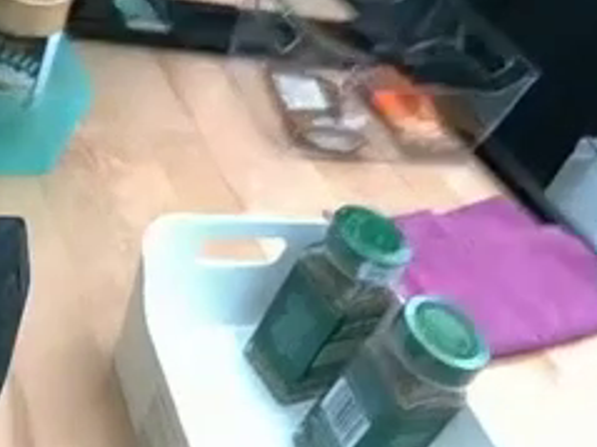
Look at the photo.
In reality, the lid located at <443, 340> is 4.0 cm wide.
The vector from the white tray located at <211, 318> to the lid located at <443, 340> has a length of 14.7 cm.
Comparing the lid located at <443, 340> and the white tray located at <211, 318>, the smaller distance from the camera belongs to the lid.
